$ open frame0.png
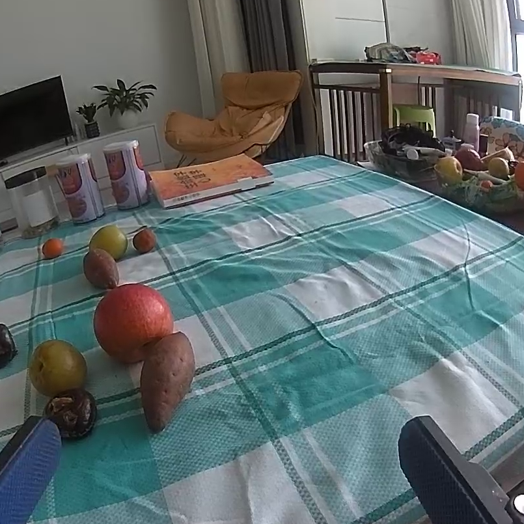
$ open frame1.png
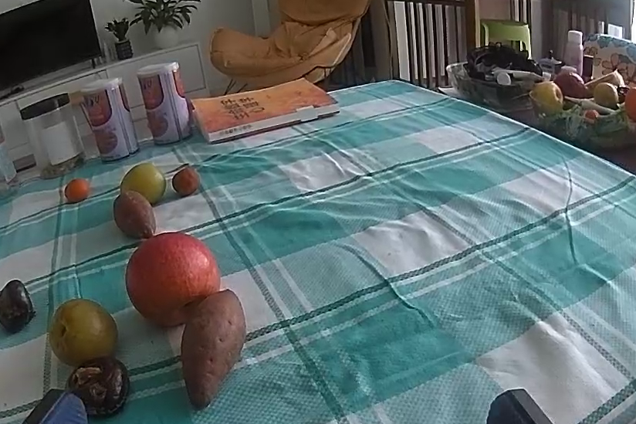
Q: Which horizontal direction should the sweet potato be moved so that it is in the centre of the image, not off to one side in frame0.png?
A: right
